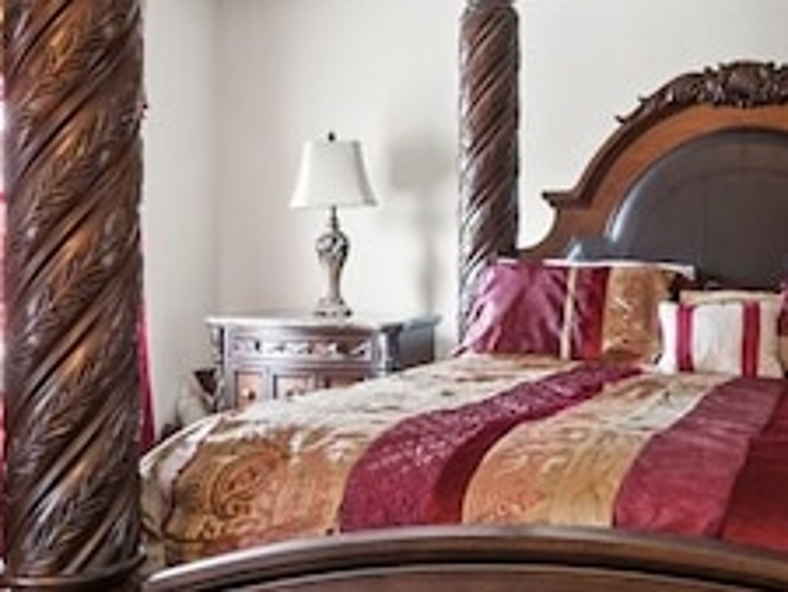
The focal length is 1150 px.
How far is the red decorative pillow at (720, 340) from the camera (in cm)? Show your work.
Endpoints: (660, 337), (781, 337)
Real size ≈ 33.9 cm
Size in pixels = 781 − 660 = 121 px
Depth = focal length × real size ÷ size in pixels = 1150 × 33.9 ÷ 121 = 322.2 cm
